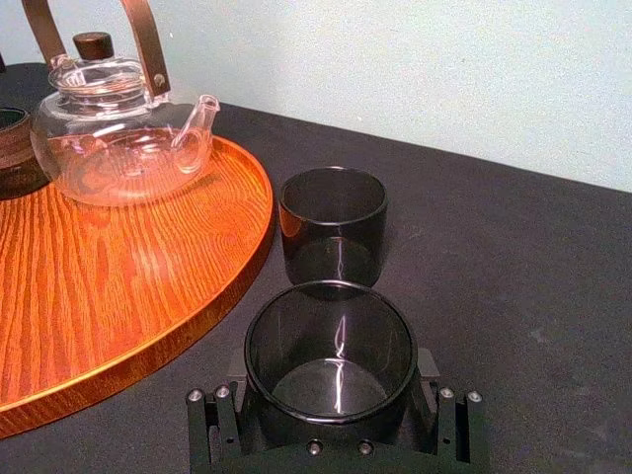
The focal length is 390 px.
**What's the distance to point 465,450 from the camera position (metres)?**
roughly 0.139 m

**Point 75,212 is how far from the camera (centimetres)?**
roughly 31.9 cm

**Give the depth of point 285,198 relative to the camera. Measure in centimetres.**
roughly 24.0 cm

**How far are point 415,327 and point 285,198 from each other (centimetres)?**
roughly 10.8 cm

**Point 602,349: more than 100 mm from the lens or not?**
yes

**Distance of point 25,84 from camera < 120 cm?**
yes

